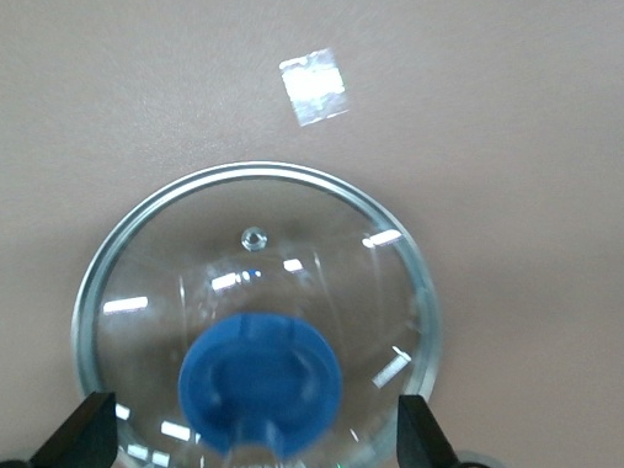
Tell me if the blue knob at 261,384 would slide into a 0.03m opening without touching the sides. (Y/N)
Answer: N.
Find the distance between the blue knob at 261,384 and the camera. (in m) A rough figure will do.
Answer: Roughly 0.19m.
